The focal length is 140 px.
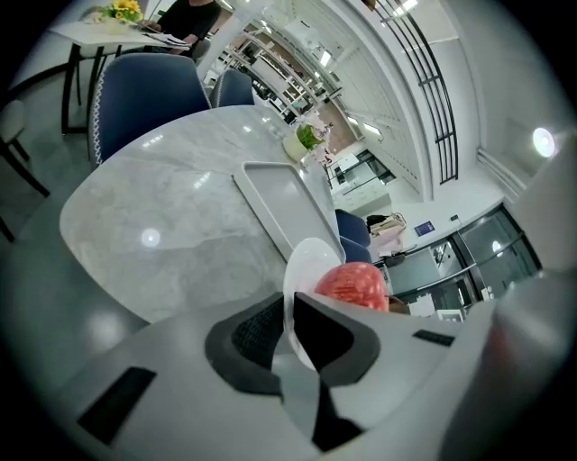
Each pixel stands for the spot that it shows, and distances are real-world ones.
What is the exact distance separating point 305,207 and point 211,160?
0.284m

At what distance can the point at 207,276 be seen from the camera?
0.154 metres

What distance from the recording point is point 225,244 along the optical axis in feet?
0.635

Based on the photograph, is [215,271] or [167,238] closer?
[167,238]

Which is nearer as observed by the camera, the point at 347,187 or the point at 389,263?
the point at 389,263

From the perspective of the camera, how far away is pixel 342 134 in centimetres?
565.5

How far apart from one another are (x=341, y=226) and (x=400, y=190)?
4.083 meters

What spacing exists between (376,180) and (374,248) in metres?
2.209

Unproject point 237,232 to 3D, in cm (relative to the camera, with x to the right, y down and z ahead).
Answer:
(-8.1, 0.6, 21.7)

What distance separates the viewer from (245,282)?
192 mm

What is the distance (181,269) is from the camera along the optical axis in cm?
13.4

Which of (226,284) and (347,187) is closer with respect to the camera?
(226,284)

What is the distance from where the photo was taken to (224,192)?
0.229 meters

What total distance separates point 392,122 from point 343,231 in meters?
3.631

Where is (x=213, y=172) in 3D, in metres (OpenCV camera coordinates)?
(-0.136, -0.105, 0.224)

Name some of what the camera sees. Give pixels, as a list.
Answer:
- apple [352,284]
- thin plate [306,262]

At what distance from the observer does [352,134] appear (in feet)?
18.148

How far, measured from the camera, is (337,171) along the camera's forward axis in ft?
18.541
